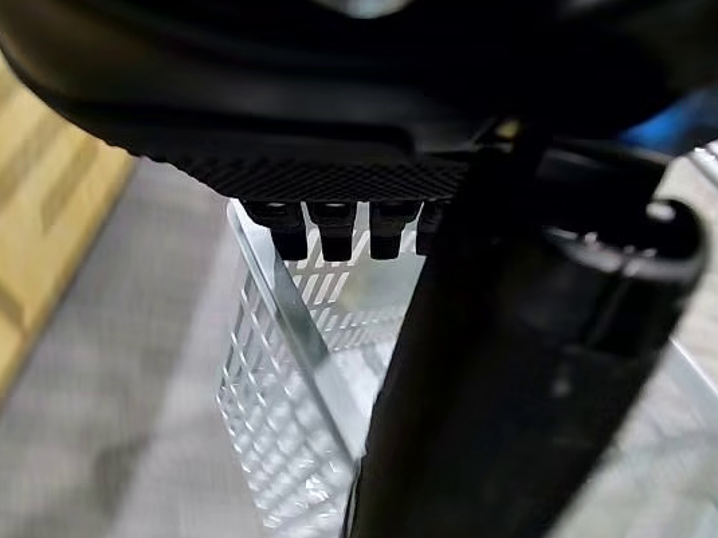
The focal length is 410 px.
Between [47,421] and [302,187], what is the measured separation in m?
0.688

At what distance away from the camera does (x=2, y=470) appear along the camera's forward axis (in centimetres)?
52.1

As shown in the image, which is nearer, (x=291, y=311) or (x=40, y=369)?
(x=291, y=311)

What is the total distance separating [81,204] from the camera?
1.987ft

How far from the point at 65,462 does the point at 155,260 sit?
1.137 feet

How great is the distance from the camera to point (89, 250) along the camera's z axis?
72.2cm

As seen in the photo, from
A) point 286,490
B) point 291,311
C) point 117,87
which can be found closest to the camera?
point 117,87

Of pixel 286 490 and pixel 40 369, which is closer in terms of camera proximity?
pixel 286 490

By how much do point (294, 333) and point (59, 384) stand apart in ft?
2.000

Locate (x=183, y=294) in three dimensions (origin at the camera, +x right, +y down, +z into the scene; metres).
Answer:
(-0.310, 0.045, 0.719)

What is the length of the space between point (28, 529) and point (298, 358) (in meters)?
0.591

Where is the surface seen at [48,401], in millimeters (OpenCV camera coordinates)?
(-451, 193, 580)

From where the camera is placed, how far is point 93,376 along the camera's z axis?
612 millimetres

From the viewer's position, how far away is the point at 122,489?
54.1cm

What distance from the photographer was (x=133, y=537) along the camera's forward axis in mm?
514

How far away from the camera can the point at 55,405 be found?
579 mm

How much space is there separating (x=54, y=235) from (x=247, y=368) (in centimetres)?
47.3

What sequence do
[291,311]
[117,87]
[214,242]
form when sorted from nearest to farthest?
1. [117,87]
2. [291,311]
3. [214,242]

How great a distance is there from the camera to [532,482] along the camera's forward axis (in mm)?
67

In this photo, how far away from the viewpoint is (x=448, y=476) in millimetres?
70

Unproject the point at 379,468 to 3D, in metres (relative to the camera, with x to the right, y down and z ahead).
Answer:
(0.004, 0.040, 0.080)

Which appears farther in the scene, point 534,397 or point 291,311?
point 291,311

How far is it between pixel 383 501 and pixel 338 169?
0.216ft
